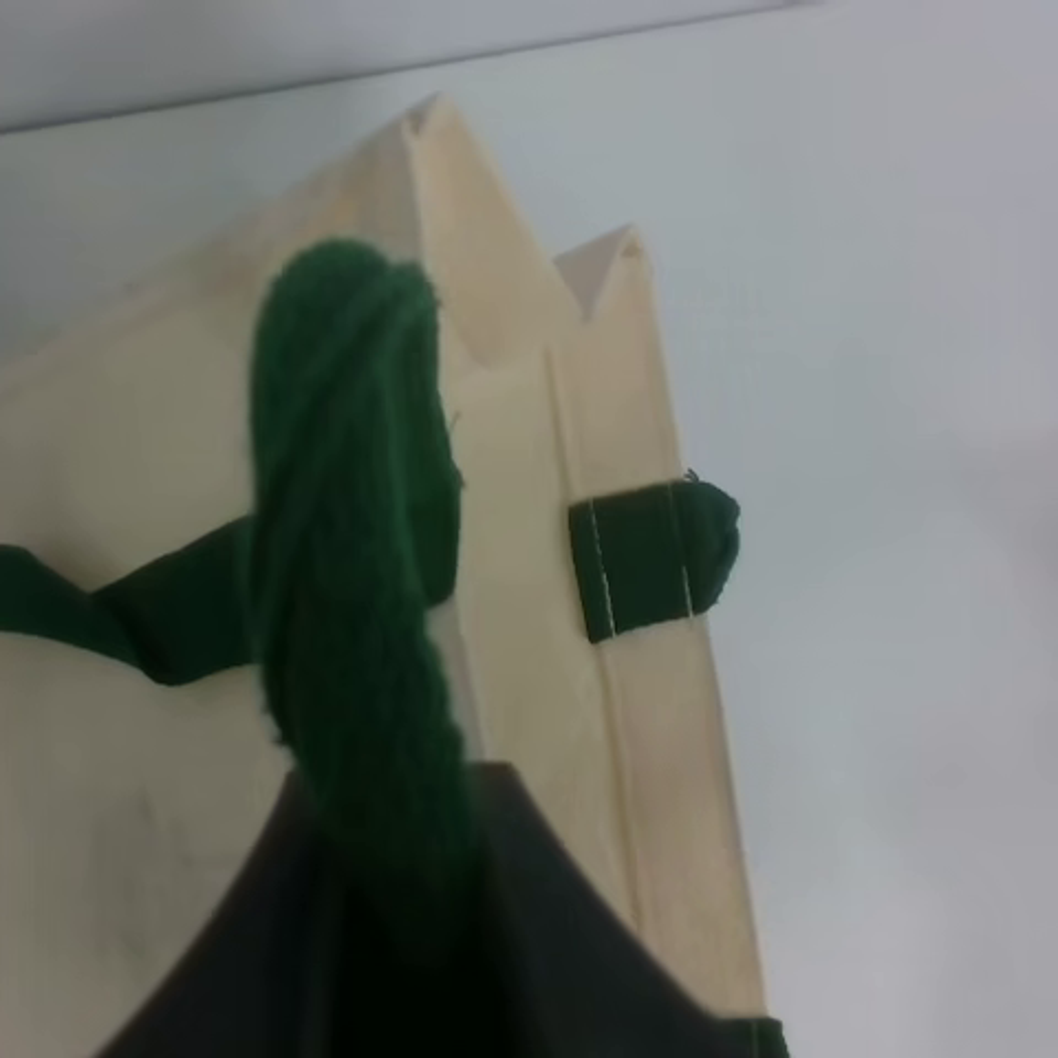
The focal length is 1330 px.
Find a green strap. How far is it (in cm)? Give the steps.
Pixel: (657, 545)
Edges: (645, 487), (673, 618)
Size in the image = √((673 − 645)² + (618 − 487)²) = 134 px
Physical size ≈ 4.7 cm
Distance from the camera = focal length × physical size ÷ size in the image = 1330 × 4.7 ÷ 134 = 46.6 cm
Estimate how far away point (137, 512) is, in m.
0.447
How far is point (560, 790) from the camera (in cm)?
44.5
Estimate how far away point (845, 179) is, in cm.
51.5
